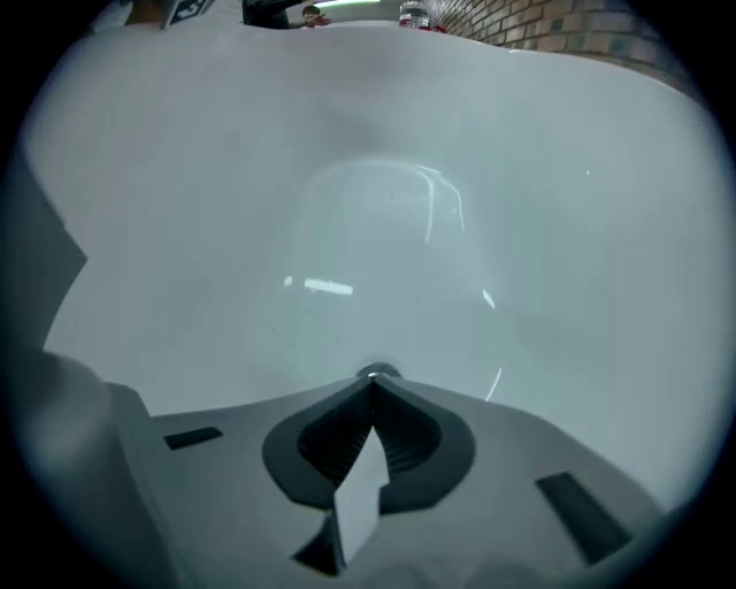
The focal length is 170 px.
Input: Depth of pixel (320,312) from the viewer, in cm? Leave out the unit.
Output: 30.0
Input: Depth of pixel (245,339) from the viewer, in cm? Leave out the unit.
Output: 29.2
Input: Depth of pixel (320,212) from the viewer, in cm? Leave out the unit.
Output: 32.3
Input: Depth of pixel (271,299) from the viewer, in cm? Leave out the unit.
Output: 30.4
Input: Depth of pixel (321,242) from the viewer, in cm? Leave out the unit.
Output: 31.7
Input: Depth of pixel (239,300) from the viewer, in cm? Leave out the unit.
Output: 30.0
